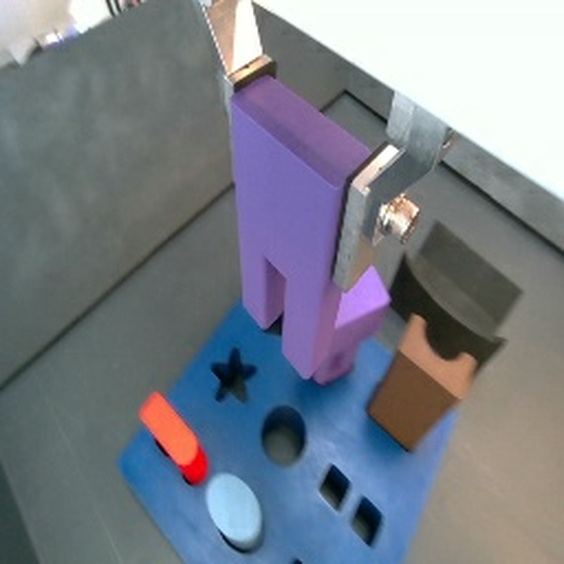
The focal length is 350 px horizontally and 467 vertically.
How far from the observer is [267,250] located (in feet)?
0.519

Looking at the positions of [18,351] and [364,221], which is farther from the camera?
[18,351]

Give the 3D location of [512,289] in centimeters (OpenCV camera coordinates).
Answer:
(28.6, 0.5, 41.3)

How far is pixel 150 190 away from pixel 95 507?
0.284 meters

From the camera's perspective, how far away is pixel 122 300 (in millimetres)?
437

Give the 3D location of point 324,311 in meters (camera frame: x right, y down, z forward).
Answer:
(0.022, 0.009, 0.153)

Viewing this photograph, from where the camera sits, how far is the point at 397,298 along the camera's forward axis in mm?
423

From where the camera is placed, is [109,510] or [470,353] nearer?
[109,510]

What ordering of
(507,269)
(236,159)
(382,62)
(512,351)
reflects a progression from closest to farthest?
(382,62), (236,159), (512,351), (507,269)

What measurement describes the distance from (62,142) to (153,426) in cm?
28.6

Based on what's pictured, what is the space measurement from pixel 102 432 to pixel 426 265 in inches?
16.59

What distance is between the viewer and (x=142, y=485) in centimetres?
30.0

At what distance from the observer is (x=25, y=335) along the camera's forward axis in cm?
39.0

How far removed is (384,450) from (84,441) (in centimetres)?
30.6

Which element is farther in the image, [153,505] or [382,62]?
[153,505]

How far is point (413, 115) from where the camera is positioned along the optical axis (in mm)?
95

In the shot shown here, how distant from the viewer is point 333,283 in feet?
0.469

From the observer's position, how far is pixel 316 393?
337mm

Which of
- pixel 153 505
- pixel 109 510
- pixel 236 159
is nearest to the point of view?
pixel 236 159

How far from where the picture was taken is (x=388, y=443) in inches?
12.50

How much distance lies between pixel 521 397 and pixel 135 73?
54.8 centimetres

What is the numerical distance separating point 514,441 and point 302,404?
0.238 metres

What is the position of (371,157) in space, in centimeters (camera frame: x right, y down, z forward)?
(3.2, -3.1, 11.4)
